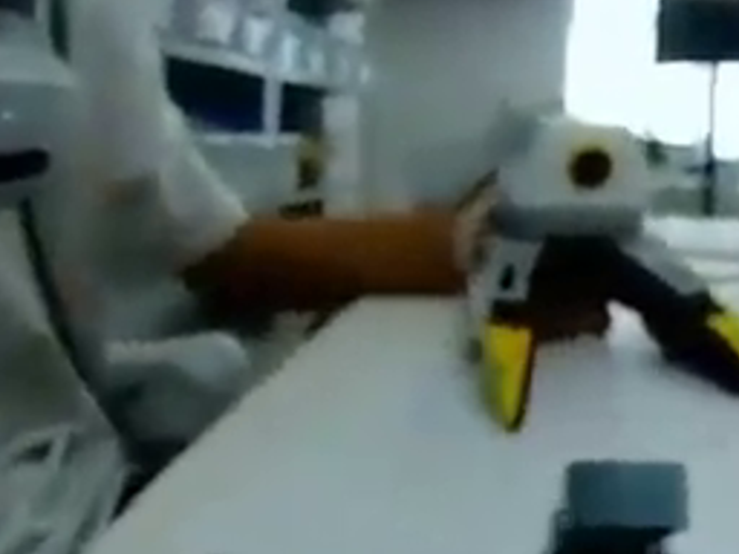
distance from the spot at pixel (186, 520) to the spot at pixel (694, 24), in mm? 2428 mm.
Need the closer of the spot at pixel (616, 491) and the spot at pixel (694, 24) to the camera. The spot at pixel (616, 491).
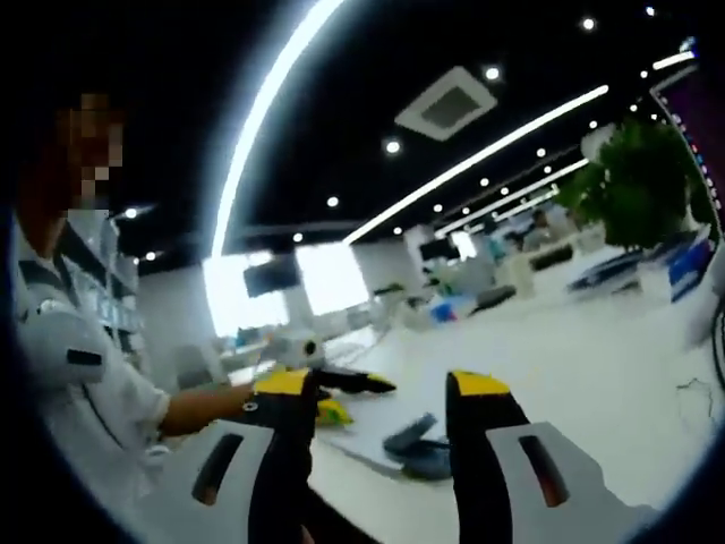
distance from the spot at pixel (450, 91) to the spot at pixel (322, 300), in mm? 4425 mm.
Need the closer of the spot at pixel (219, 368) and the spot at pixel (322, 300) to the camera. The spot at pixel (219, 368).
